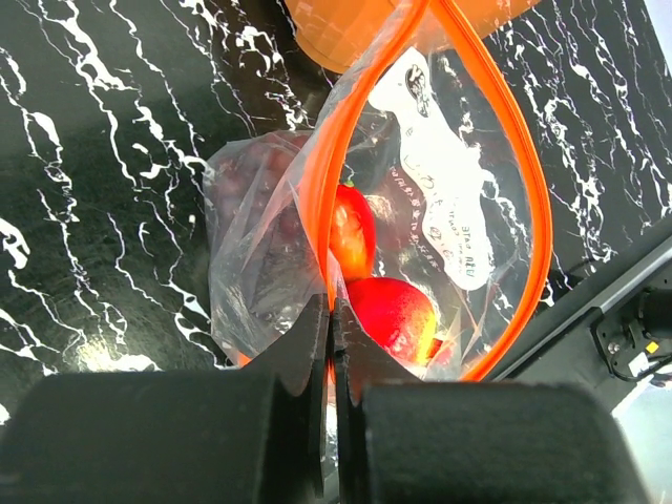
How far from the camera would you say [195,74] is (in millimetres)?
344

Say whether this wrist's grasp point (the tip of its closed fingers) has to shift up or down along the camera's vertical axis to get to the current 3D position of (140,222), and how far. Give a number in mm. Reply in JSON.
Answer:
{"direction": "up", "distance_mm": 46}

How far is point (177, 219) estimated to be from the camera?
1.089 ft

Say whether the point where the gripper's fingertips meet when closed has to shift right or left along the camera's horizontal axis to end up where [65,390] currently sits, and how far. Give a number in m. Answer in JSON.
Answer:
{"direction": "left", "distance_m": 0.021}

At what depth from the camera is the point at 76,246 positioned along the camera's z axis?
304 millimetres

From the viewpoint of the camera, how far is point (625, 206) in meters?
0.537

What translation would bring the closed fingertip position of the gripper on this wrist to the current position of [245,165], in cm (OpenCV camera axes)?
(-7.5, -9.4, 19.1)

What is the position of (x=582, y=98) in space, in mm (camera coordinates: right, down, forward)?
(313, -202, 519)

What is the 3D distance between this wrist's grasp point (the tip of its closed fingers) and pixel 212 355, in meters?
0.221

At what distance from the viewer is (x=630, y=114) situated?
0.552 m

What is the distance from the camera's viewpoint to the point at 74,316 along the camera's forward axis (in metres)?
0.301

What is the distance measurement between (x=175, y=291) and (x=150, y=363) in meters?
0.059

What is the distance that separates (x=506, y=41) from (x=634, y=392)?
0.463 m

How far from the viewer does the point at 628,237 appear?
53.6 cm

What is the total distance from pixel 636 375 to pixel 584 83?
381 millimetres

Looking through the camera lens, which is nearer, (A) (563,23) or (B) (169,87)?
(B) (169,87)

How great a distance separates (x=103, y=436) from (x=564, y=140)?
57.8 cm

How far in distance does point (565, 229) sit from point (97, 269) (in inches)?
19.58

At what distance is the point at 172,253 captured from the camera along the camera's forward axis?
0.329m

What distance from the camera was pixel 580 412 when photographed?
0.034 metres

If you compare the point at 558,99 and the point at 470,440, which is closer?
the point at 470,440

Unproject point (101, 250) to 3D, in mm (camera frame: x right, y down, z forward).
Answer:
(-180, -4, 310)

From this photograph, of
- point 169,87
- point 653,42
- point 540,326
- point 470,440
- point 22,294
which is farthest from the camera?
point 653,42

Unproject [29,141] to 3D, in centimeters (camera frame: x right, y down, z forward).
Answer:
(-22.6, -8.4, 29.7)

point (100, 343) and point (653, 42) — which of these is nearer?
point (100, 343)

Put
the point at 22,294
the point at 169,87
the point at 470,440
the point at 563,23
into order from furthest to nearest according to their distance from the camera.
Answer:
the point at 563,23, the point at 169,87, the point at 22,294, the point at 470,440

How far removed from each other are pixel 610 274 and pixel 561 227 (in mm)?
106
